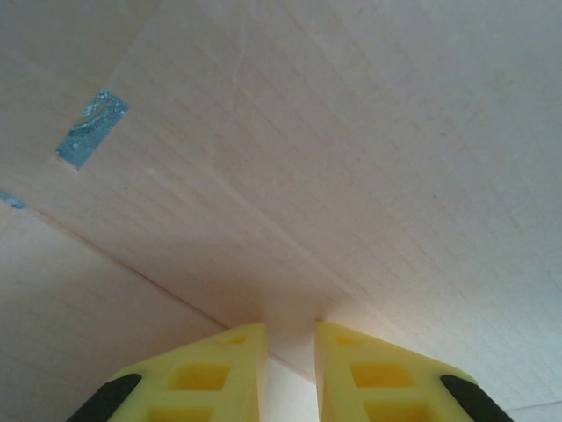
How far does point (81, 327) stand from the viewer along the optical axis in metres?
0.08

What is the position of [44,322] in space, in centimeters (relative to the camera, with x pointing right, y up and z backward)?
(-5.6, -2.6, -7.9)

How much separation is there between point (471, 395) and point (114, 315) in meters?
0.08

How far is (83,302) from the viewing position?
8.3cm

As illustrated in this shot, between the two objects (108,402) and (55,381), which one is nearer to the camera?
(108,402)

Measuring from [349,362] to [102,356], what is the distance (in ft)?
0.19

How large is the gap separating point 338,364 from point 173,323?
0.142ft

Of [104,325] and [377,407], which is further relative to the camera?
[104,325]

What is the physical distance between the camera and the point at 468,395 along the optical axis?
57mm

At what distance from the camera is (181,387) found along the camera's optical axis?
0.07m

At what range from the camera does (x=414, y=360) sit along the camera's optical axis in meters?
0.07

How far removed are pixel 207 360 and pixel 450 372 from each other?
0.05 m

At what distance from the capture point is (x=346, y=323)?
95mm

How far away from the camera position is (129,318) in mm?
85

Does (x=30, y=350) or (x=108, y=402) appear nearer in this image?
(x=108, y=402)

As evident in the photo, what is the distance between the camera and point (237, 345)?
76 mm

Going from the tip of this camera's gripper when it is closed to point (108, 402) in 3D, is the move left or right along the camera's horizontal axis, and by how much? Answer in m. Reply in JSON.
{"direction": "left", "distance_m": 0.030}

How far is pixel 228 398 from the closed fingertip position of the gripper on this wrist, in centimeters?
3.8

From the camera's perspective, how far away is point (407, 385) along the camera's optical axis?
0.06m

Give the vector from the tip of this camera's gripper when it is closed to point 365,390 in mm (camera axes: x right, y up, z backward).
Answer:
(12, 4, 34)

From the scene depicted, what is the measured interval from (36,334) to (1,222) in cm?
2.6

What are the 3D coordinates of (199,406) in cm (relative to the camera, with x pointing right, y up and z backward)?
(-1.4, -3.3, -5.7)

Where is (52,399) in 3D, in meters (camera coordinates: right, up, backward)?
(-0.052, -0.042, -0.075)
